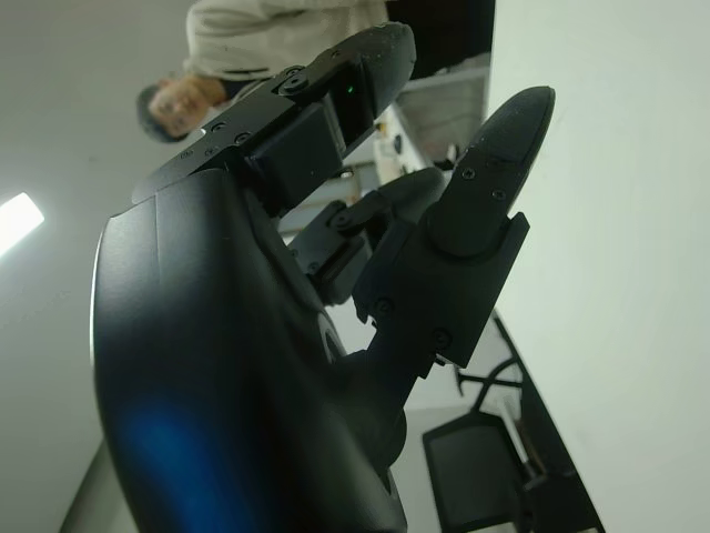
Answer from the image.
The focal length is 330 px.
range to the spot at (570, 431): 46.9 cm.
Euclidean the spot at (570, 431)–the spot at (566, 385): 6.9 cm.
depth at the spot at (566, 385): 46.4 cm.
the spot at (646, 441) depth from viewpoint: 31.6 cm.
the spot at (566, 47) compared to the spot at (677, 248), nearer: The spot at (677, 248).
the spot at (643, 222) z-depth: 28.6 cm.
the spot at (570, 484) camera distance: 80.9 cm.
